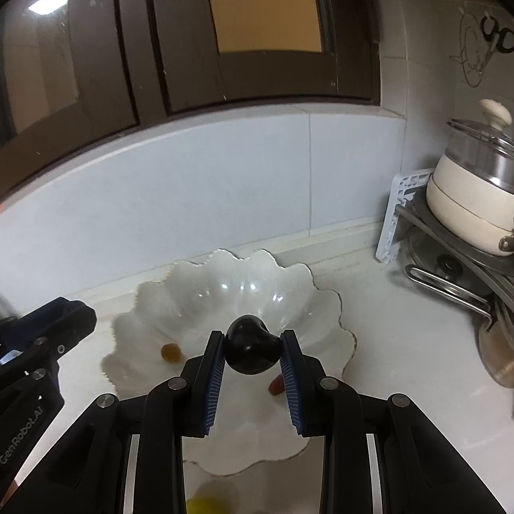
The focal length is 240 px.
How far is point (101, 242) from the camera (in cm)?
29.8
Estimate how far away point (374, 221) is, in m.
0.411
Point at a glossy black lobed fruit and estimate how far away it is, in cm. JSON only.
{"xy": [249, 348], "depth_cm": 10.8}
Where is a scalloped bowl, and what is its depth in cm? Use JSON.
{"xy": [199, 299], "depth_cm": 34.7}
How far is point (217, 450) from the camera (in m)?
0.187
